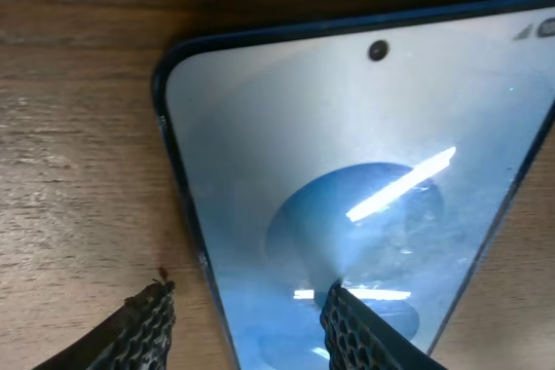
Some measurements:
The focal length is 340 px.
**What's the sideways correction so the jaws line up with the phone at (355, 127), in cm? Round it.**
right by 2 cm

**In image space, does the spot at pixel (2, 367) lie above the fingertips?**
no

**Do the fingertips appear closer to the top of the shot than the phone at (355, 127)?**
no

